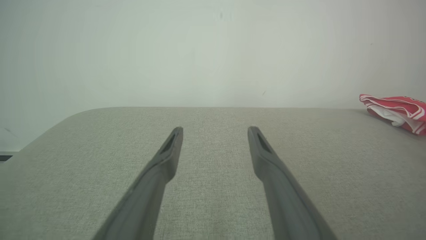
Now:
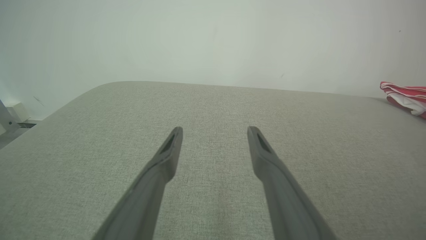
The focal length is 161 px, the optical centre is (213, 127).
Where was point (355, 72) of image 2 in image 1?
[333, 84]
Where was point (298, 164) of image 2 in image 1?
hidden
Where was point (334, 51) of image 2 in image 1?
[312, 67]
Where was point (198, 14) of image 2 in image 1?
[176, 37]
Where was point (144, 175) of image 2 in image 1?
on the gripper
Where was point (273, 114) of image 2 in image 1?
hidden
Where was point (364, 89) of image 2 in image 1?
[343, 100]
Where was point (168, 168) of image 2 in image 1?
on the gripper
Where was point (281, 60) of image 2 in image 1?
[262, 77]
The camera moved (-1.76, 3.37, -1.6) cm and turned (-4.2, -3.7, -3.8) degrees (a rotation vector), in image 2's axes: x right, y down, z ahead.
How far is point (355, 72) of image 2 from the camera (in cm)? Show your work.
Match in image 1: (333, 84)
Lens distortion: too large to triangulate
Depth by eye ≈ 61.7 cm
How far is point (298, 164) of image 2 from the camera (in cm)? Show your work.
Match in image 1: hidden, so can't triangulate
Depth by eye ≈ 22.7 cm
